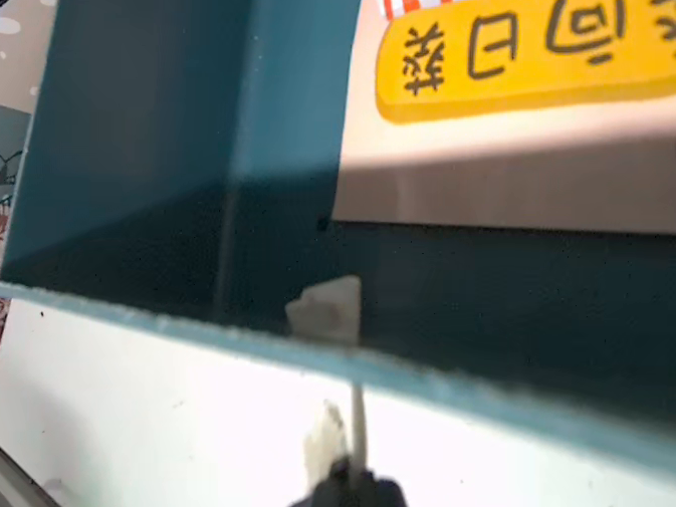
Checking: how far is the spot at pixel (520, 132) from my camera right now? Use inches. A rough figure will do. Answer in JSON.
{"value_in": 5}

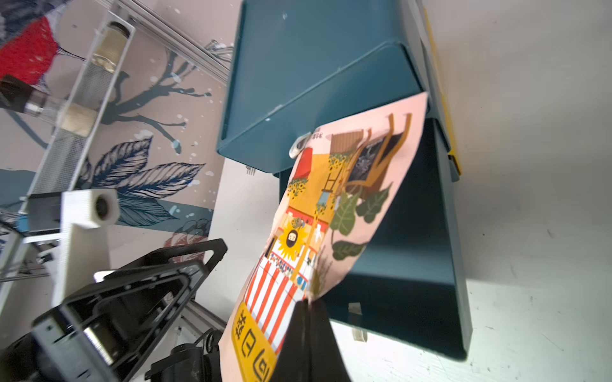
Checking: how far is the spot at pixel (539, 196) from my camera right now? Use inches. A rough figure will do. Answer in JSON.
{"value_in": 9}

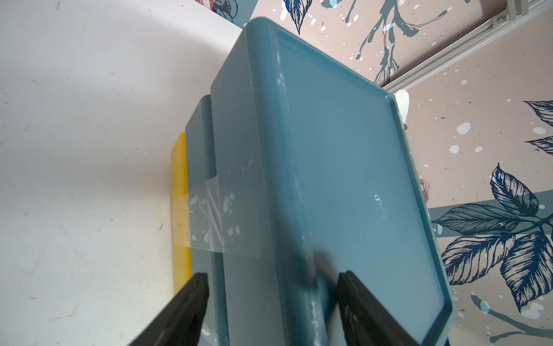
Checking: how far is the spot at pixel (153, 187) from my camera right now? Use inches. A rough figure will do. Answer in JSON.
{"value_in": 10}

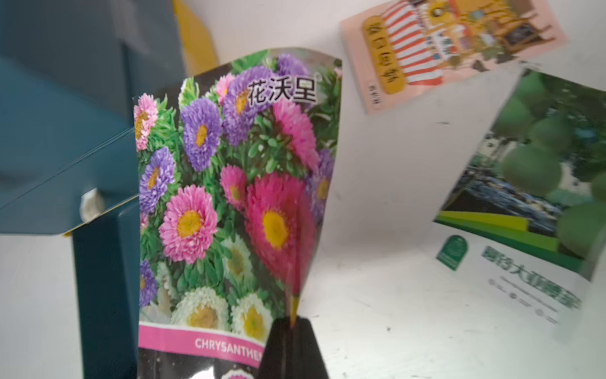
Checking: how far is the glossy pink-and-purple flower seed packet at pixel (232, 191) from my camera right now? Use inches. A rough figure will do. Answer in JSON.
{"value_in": 4}

